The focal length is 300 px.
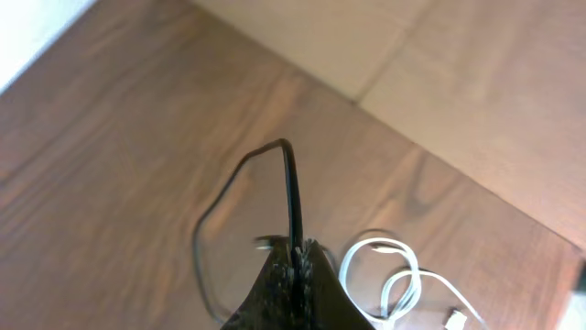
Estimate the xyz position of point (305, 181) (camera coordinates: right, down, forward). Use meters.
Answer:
(0.021, 0.024, 0.408)

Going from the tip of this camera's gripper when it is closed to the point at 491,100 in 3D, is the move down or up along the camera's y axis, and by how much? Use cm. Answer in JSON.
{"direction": "up", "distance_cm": 9.6}

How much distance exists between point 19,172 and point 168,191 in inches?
7.54

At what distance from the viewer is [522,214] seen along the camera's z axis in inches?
16.57

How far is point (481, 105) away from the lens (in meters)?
0.30

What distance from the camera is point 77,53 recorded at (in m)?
0.42

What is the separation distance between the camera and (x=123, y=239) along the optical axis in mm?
374

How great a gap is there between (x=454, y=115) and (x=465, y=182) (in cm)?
13.8

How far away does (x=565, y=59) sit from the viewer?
0.708 ft

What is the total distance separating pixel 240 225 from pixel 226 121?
145 mm

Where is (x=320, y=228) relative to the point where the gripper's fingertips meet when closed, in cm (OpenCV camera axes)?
(4.1, 5.2, 30.0)

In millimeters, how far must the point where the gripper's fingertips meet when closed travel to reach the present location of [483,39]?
252

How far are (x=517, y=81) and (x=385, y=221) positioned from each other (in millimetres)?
223

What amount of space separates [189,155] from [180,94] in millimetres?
91

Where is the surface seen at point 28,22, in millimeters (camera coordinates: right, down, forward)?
(-340, -183, 383)

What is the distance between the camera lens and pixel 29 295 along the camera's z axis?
1.155 ft

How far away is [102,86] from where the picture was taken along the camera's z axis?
41.6cm

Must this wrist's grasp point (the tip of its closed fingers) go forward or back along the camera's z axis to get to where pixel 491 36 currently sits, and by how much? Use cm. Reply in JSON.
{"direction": "forward", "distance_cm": 13.8}

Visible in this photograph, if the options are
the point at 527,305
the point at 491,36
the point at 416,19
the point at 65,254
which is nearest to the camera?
the point at 491,36

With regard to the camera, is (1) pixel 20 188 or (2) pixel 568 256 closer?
(1) pixel 20 188

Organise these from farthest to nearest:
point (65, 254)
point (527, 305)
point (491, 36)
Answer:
point (527, 305) → point (65, 254) → point (491, 36)

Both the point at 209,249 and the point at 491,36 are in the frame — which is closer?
the point at 491,36

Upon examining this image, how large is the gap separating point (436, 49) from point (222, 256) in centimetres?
33.2

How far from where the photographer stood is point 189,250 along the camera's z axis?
1.237 ft

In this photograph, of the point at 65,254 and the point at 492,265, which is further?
the point at 492,265

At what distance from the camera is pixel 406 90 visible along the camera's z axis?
0.35 metres

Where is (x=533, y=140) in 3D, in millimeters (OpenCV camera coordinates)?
(247, -23, 299)
